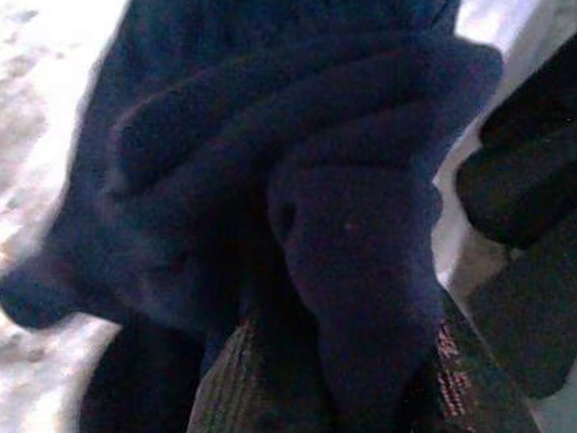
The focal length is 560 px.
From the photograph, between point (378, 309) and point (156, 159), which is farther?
point (156, 159)

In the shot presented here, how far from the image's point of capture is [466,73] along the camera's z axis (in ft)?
0.238

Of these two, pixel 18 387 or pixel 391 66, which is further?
pixel 18 387

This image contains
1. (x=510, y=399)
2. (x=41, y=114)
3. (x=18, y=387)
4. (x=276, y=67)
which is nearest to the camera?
(x=510, y=399)

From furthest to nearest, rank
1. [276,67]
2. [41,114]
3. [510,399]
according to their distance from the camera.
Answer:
[41,114], [276,67], [510,399]

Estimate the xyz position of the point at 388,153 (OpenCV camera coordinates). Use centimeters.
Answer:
(1.2, -0.8, 6.7)

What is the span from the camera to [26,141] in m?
1.071

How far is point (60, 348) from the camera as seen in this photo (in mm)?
819

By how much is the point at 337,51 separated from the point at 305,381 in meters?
0.044

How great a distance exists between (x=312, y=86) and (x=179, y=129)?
21 mm

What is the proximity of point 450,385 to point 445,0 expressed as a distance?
0.052 metres

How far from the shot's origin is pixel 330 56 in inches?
2.98

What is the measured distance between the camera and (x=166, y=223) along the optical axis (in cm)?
8.4

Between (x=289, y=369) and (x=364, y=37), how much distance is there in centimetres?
4.5

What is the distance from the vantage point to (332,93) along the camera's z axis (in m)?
0.073

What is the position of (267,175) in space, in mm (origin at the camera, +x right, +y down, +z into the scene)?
(-3, -5, 75)

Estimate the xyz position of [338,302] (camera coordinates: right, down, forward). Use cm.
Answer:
(0.5, 1.0, 6.1)

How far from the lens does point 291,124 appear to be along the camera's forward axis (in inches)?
2.89

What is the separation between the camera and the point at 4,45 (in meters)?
1.238

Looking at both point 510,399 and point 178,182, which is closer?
point 510,399

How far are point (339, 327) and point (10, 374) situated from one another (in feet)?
2.825

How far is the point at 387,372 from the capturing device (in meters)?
0.059

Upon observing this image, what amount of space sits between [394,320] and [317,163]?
22 millimetres
